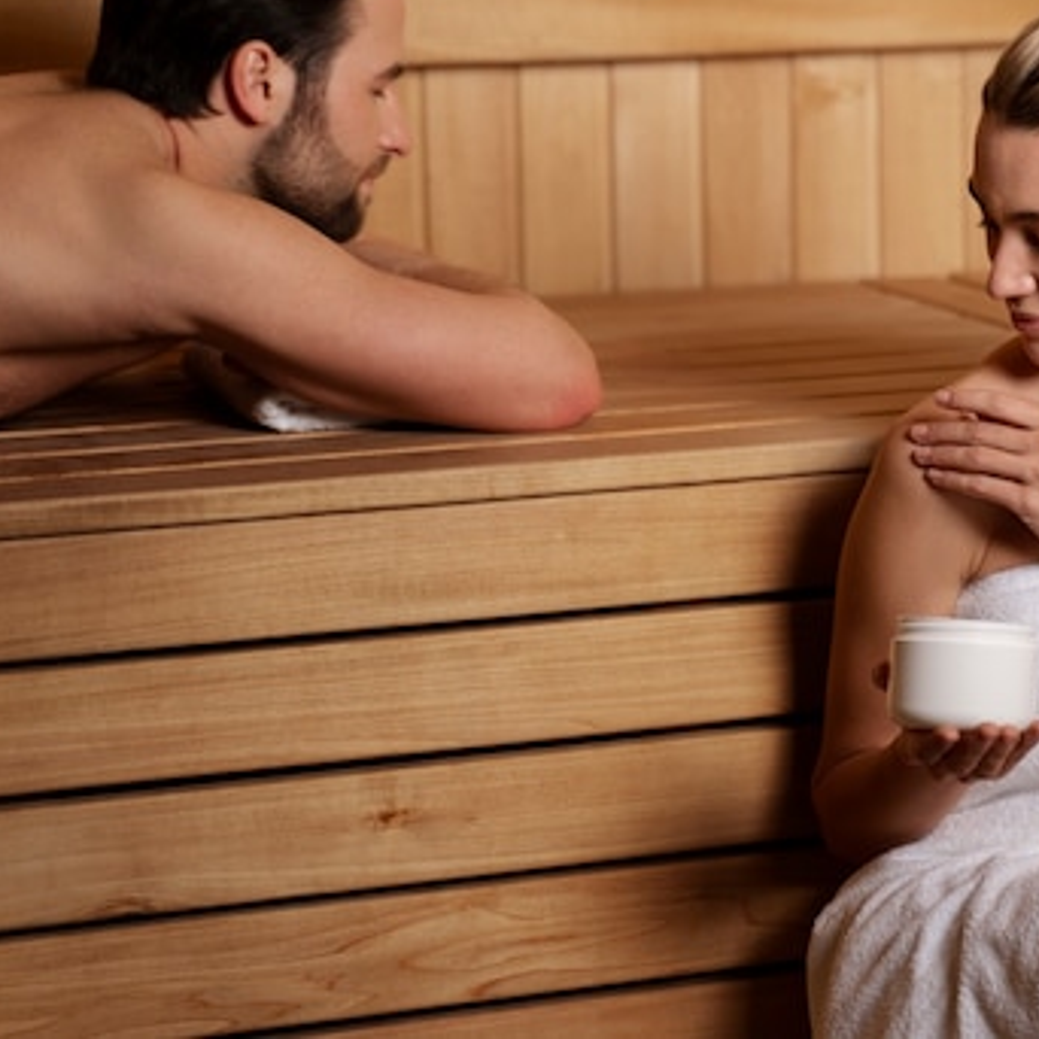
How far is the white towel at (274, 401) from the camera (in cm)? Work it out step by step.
Opposite edges: (185, 351), (354, 430)
True span ≈ 15.2 cm
Span in the image = sqrt((354 - 185)^2 + (430 - 351)^2) = 187 px
Focal length ≈ 2790 px
Depth = focal length * true span / span in the image = 2790 * 15.2 / 187 = 226.8 cm
